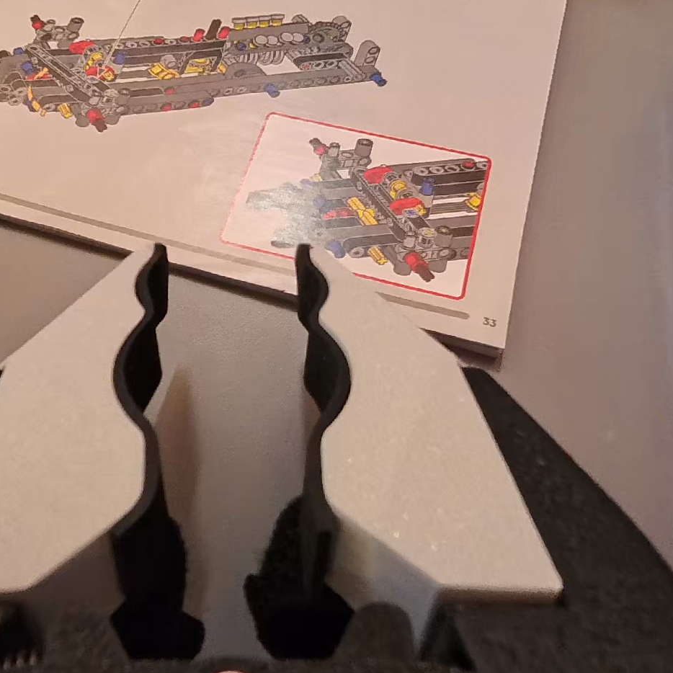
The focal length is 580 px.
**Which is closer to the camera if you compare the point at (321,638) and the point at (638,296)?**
the point at (321,638)

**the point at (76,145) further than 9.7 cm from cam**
yes

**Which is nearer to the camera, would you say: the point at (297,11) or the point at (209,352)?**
the point at (209,352)

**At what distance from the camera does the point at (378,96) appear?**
21.2 cm

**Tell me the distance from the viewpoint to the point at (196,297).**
18.1 cm

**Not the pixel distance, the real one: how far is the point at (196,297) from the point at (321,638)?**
10.2 cm

